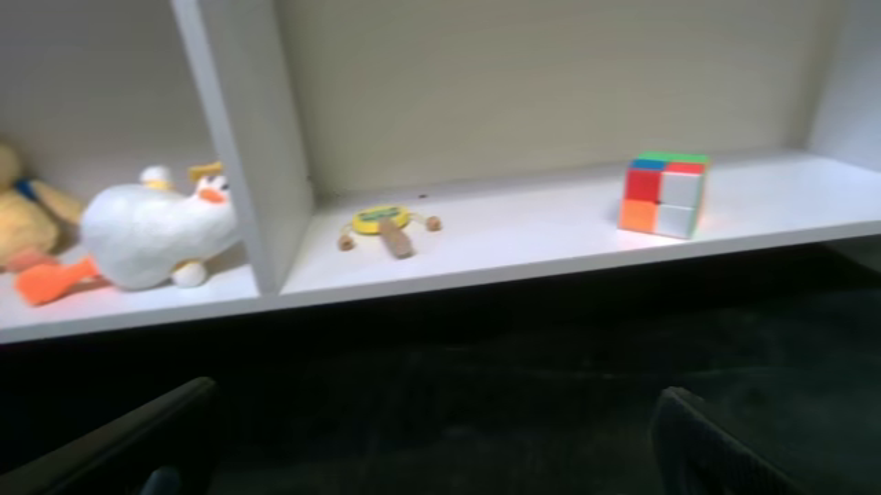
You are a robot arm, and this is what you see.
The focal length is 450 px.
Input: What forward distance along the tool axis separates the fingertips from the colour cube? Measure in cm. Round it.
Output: 23 cm
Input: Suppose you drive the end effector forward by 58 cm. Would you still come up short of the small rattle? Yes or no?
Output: No
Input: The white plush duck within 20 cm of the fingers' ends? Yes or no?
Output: No
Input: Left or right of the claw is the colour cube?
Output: Right
